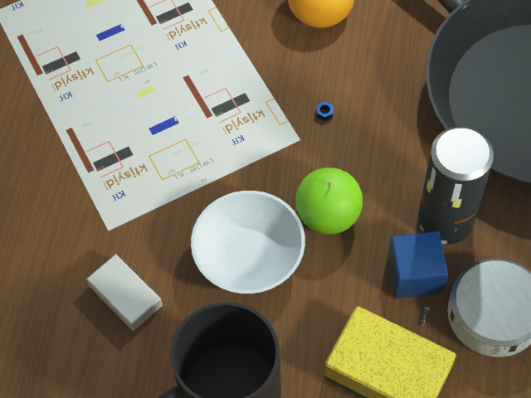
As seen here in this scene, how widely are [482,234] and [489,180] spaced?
0.195ft

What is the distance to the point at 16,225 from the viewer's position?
110.8 cm

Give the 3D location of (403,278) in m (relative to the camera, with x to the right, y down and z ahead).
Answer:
(0.123, 0.071, 1.023)

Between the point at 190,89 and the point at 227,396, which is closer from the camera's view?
the point at 227,396

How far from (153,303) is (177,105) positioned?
0.738 ft

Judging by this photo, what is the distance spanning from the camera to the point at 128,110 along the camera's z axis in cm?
116.5

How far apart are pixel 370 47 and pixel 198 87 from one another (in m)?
0.18

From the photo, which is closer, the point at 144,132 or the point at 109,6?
the point at 144,132

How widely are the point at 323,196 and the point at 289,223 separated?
0.158ft

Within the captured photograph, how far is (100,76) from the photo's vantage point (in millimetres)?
1185

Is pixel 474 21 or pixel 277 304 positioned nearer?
pixel 277 304

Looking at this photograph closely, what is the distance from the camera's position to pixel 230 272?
1.07 metres

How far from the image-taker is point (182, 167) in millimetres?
1133

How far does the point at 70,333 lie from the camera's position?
1055 mm

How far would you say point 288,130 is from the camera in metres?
1.15

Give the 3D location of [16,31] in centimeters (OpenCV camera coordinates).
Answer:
(-26.3, -17.8, 121.5)

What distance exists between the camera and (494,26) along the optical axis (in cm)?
118.9
